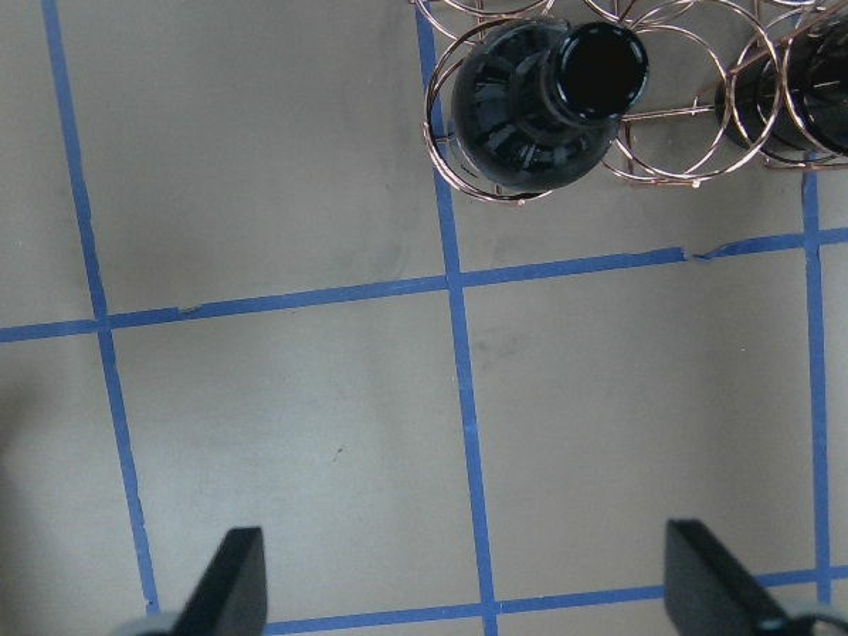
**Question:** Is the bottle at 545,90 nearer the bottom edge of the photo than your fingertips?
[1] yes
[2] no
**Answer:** [2]

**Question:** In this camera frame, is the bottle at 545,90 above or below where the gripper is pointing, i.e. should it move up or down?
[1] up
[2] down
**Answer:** [1]

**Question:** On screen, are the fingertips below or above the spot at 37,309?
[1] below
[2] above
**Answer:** [1]

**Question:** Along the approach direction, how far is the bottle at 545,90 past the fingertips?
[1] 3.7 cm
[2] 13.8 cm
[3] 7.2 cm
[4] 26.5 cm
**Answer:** [1]

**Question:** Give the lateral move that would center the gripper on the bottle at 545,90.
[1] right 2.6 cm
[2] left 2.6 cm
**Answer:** [1]

